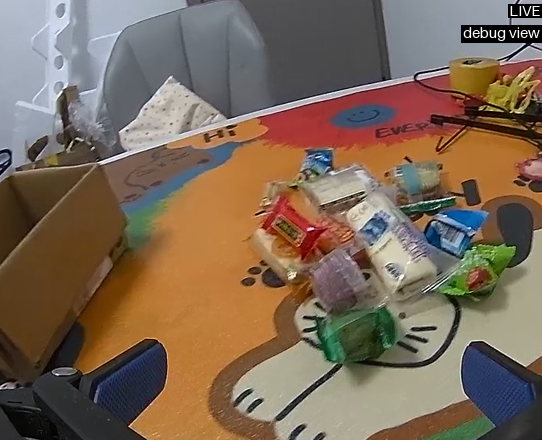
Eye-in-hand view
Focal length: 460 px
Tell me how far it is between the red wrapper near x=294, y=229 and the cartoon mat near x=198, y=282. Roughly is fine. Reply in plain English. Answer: Around 11 cm, point to point.
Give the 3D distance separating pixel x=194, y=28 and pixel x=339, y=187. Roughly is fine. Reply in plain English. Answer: ~99 cm
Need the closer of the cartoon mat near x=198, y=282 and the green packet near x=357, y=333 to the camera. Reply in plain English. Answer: The green packet, it seems.
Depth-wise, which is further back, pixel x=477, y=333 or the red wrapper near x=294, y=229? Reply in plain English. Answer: The red wrapper near x=294, y=229 is deeper.
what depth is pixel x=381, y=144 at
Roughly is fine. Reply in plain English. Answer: Pixel x=381, y=144 sits about 58 cm away.
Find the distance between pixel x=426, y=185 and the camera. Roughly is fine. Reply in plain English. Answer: Maybe 44 cm.
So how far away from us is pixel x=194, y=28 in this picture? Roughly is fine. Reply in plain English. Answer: It's roughly 125 cm from the lens.
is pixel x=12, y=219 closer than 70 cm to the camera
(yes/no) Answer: Yes.
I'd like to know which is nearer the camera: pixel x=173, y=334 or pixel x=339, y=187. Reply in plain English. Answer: The nearer one is pixel x=173, y=334.
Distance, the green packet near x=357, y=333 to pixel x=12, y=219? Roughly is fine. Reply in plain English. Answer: That's roughly 44 cm.
